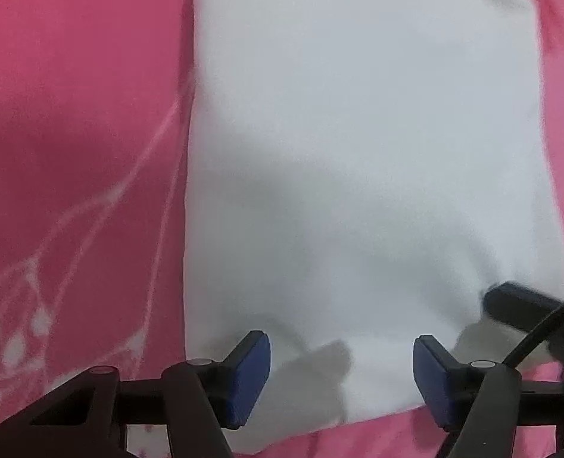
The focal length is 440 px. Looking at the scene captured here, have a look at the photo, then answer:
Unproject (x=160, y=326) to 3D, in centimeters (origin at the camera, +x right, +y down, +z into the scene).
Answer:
(-5.4, 4.2, 18.9)

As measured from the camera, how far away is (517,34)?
26.1 cm

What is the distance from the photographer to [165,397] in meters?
0.088

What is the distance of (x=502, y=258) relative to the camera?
9.07 inches

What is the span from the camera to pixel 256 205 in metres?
0.183

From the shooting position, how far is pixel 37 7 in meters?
0.167

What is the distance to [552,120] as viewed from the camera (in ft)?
1.132

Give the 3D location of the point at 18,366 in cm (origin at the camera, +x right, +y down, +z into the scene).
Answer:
(-11.2, 5.5, 15.8)

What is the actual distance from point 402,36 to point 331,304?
147 mm

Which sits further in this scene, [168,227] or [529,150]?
[529,150]

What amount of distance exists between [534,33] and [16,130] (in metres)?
0.327

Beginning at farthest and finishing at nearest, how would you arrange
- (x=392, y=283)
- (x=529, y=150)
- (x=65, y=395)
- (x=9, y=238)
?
(x=529, y=150) → (x=392, y=283) → (x=9, y=238) → (x=65, y=395)

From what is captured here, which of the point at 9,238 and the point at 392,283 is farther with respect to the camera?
the point at 392,283

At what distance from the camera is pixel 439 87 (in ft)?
0.753

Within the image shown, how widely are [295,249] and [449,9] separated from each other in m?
0.179

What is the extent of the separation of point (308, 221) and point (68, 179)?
105 millimetres

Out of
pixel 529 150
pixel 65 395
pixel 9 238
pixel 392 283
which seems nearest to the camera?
pixel 65 395

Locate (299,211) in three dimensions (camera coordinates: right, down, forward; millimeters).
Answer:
(7, -7, 188)

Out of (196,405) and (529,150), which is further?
(529,150)

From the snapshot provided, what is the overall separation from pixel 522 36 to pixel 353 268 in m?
0.214

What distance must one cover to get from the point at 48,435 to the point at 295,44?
0.183m

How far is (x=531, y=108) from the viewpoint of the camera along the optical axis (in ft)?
0.874

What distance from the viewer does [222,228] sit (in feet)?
0.585
